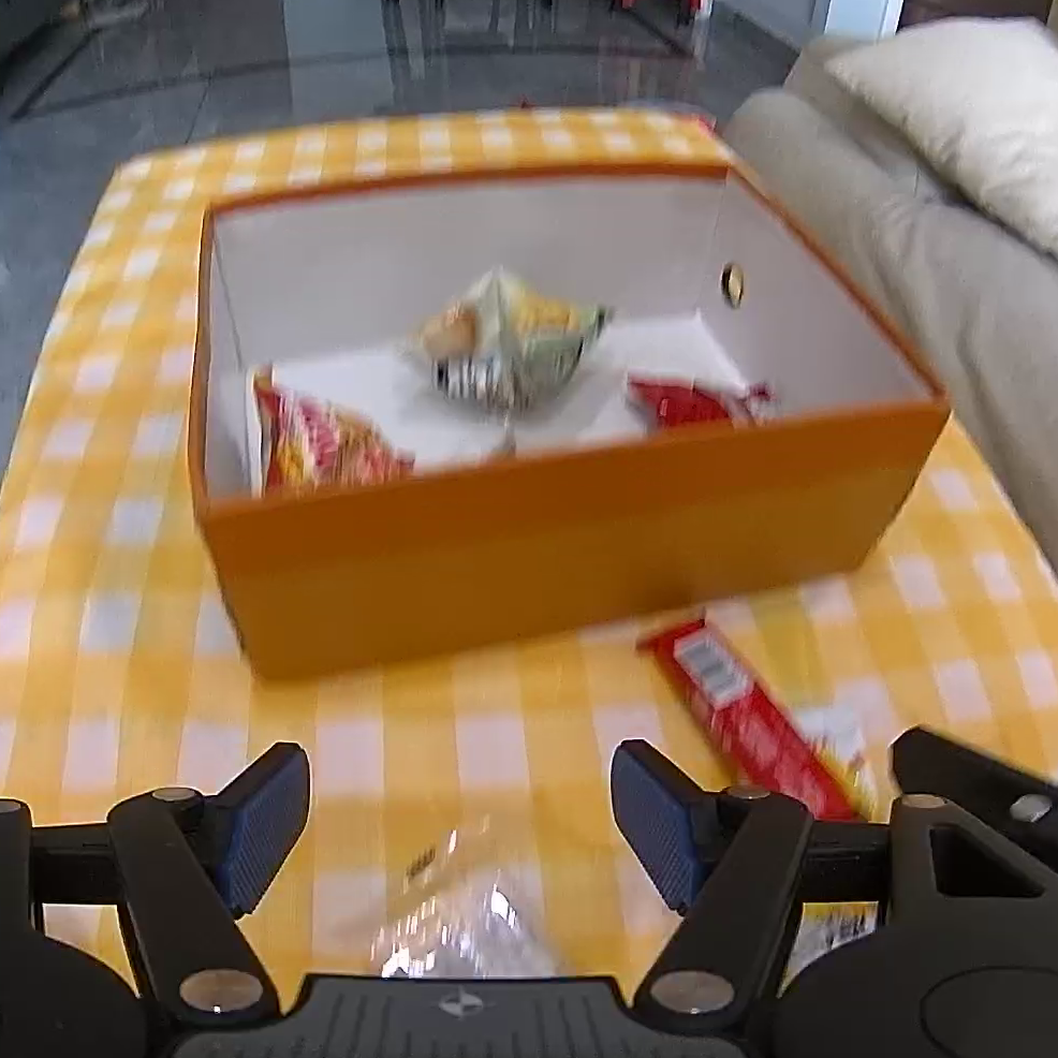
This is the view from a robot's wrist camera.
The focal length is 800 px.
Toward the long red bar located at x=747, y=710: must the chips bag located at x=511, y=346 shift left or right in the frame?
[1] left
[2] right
[2] right
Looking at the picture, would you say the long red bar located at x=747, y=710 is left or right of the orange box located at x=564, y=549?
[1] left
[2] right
[2] right
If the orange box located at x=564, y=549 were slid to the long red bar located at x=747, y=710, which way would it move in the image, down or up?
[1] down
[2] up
[1] down
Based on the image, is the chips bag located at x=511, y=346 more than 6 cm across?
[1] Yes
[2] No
[1] Yes
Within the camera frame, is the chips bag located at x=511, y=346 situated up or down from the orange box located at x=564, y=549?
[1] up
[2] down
[1] up
